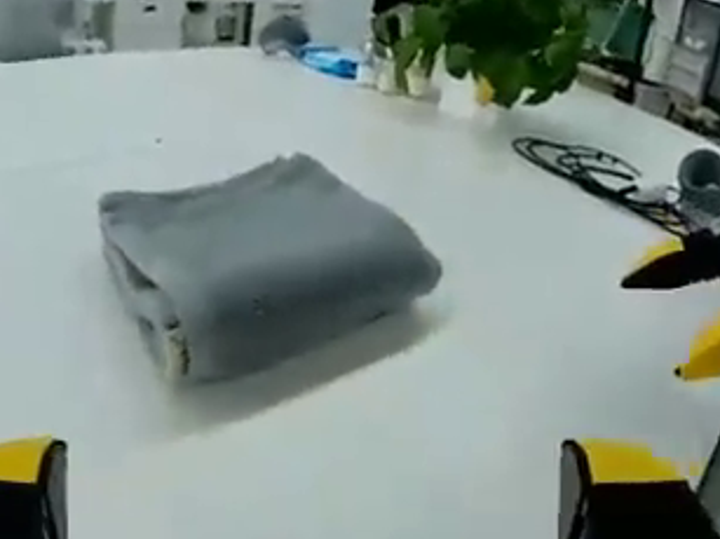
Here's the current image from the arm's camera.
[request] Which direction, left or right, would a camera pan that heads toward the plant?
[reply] right
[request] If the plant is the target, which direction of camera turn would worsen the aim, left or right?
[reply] left
